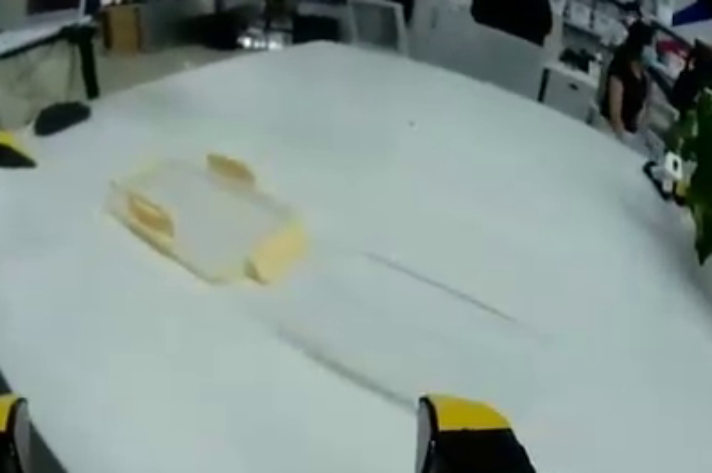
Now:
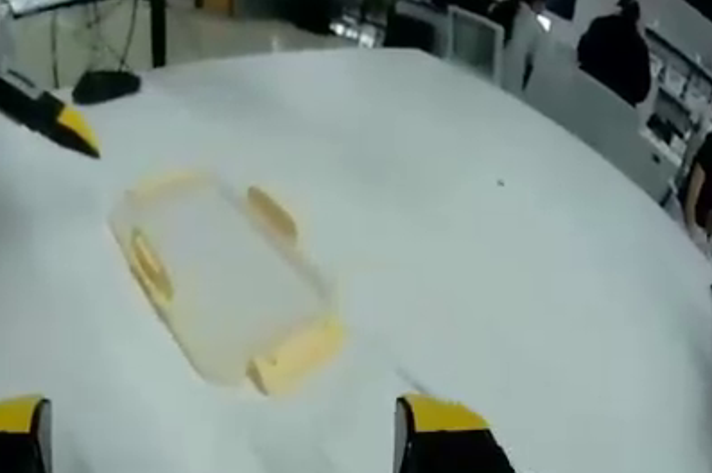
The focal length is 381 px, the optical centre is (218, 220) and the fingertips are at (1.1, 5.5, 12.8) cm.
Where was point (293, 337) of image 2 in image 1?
[267, 243]
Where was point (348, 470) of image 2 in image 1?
[343, 316]
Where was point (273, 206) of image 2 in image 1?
[229, 162]
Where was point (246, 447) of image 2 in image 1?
[253, 318]
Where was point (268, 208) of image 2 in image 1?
[225, 165]
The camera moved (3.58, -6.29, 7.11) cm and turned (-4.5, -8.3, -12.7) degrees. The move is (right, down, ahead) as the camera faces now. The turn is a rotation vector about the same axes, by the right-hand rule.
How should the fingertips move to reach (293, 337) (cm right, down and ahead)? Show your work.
Match in image 1: (267, 243)
Lens distortion: small
With the camera's turn undone = (267, 243) rotated by (4.5, 8.3, 12.7) degrees = (321, 230)
Disparity in y = 230 − 337 = -107 px
Pixels from centre = 230 − 220 = 10 px
Depth = (focal length × move down − pixels from centre × move ahead) ÷ disparity = (381 × (-6.29) − 10 × 7.11) ÷ (-107) = (-2396.49 − 71.1) ÷ (-107) = -2467.59 ÷ (-107) = 23.1 cm
Right of the camera ≈ 4.8 cm
Down from the camera ≈ 7.5 cm
From the fingertips = (right, down, depth) − fingertips = (4.8, 7.5, 23.1) − (1.1, 5.5, 12.8) = (3.7, 2.0, 10.3) cm
Would the fingertips close on that exact spot? no
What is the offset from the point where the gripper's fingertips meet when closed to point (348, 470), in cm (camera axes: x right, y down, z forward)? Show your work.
Match in image 1: (343, 316)
Lens distortion: too large to triangulate
Depth ≈ 15.9 cm
Right of the camera ≈ 6.8 cm
Down from the camera ≈ 13.1 cm
From the fingertips = (right, down, depth) − fingertips = (6.8, 13.1, 15.9) − (1.1, 5.5, 12.8) = (5.7, 7.6, 3.1) cm
Would the fingertips close on that exact spot? no
